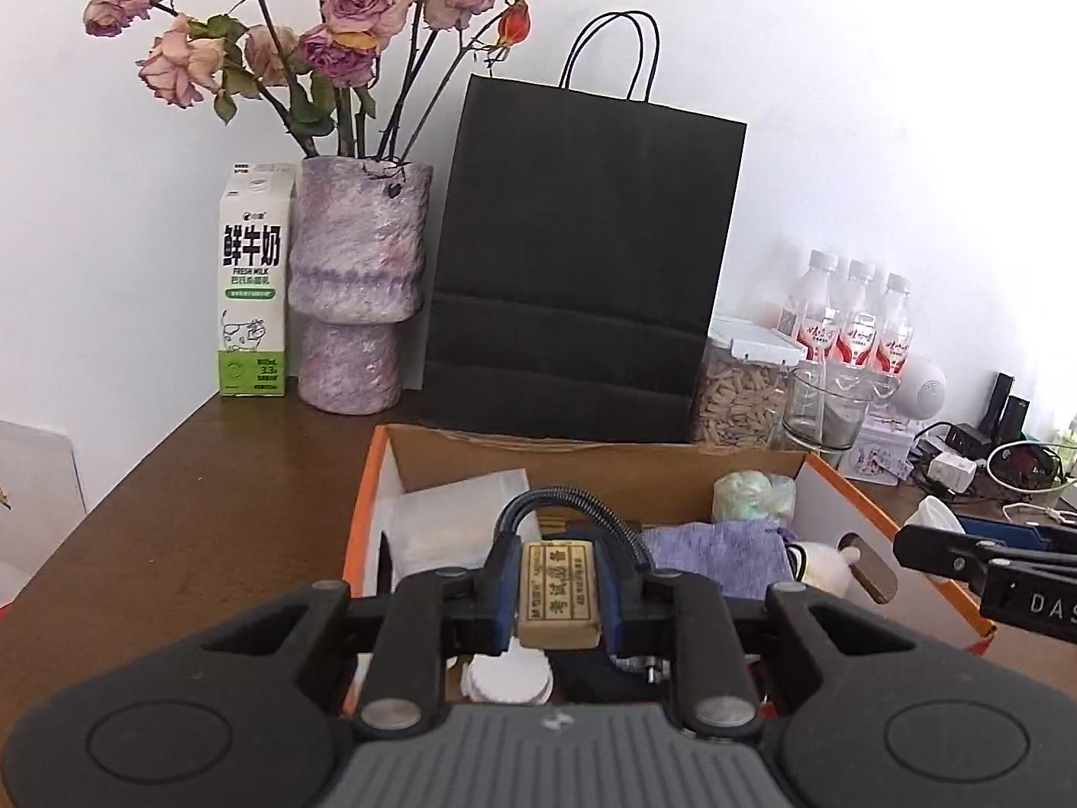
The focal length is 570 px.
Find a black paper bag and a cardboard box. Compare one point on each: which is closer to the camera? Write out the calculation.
Black paper bag: pixel (588, 211), depth: about 48.4 cm
Cardboard box: pixel (647, 483), depth: about 41.0 cm
Depths: 41.0 < 48.4
Closer: cardboard box
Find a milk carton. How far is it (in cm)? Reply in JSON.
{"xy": [257, 200], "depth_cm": 46.1}
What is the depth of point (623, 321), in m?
0.516
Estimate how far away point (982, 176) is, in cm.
59.1
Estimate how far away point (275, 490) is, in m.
0.389
